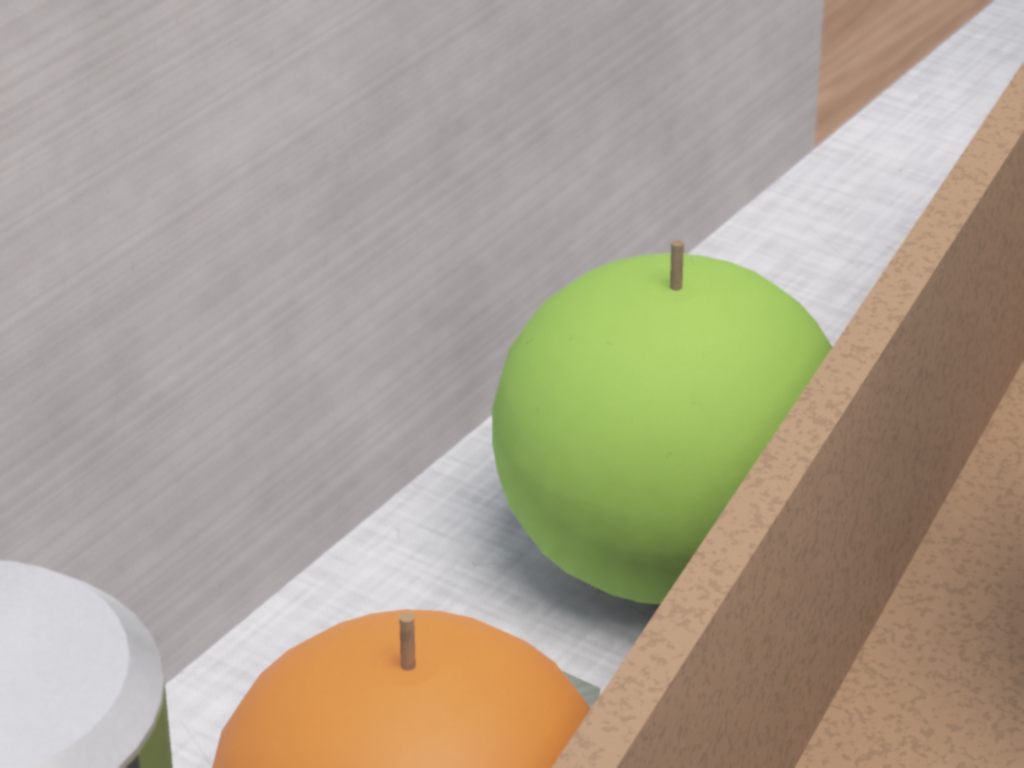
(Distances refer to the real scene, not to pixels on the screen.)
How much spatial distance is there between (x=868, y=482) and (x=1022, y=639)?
0.184ft

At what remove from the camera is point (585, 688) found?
0.542m

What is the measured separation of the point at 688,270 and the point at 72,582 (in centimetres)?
21.9

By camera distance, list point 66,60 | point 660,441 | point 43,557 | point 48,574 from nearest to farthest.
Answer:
point 48,574 < point 660,441 < point 66,60 < point 43,557

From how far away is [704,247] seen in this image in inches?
27.41

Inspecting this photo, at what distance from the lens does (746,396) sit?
54.0 centimetres

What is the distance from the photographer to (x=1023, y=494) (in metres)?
0.606

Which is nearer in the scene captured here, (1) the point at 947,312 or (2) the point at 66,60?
(1) the point at 947,312

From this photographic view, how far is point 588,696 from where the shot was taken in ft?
1.771

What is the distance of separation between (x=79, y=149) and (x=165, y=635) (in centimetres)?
18.7

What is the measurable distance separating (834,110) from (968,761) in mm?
1768

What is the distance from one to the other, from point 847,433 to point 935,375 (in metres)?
0.062

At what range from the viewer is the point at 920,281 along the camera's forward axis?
54.1cm

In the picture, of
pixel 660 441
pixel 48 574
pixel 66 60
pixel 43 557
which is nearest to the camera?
pixel 48 574

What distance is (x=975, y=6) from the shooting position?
2.424 meters

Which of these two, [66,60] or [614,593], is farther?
[66,60]

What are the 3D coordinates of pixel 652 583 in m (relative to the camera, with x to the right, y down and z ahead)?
(0.027, 0.039, 0.554)

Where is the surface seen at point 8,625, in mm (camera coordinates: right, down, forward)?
(-64, 31, 361)

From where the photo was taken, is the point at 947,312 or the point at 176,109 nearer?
the point at 947,312

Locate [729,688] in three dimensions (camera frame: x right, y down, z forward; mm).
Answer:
(37, 51, 476)

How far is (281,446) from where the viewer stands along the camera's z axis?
0.935m

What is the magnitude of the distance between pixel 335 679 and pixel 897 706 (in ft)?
0.444

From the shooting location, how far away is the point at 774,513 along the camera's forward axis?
47.9 centimetres
